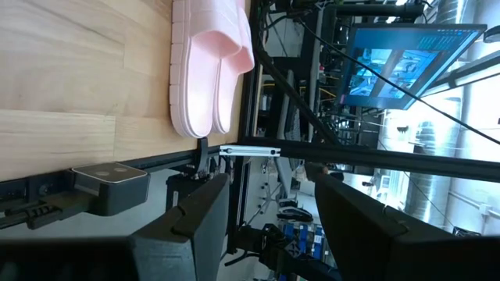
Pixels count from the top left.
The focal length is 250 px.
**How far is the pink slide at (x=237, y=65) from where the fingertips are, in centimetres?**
35.8 centimetres

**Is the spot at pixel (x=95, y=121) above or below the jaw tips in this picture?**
above

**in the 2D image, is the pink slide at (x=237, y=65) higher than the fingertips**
yes

